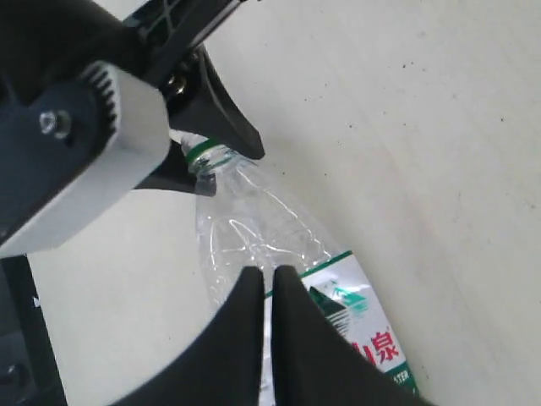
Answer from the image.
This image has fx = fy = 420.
**Question:** Let me know the depth of the spot at [350, 18]. Answer in cm. Roughly is fine. Number only.
**Answer:** 23

**Question:** What's the difference between how far the bottle at [245, 225] is and how far the spot at [379, 203] is from the camera, in cm? Roughly is fine. Number only.
**Answer:** 4

**Question:** what depth is the spot at [376, 216] at
Answer in cm. Roughly is fine. Number only.
**Answer:** 22

**Question:** Does the spot at [217, 255] appear deeper in the image than the spot at [341, 260]? Write 1 for yes and 0 for no.
**Answer:** 1

